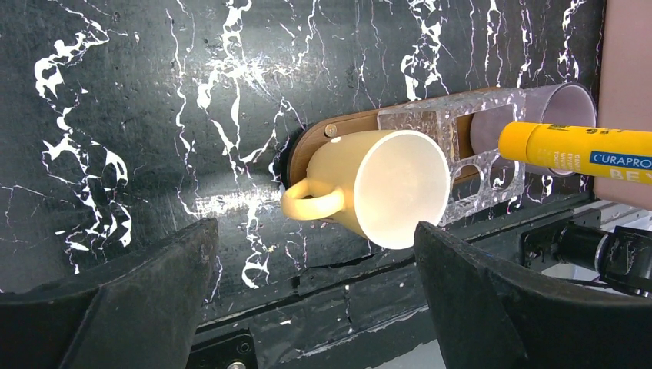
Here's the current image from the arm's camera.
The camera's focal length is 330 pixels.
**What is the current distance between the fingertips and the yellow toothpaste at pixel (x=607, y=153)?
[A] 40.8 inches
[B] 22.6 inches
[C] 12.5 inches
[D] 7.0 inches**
[D] 7.0 inches

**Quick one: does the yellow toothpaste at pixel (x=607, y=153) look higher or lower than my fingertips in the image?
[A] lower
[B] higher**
[B] higher

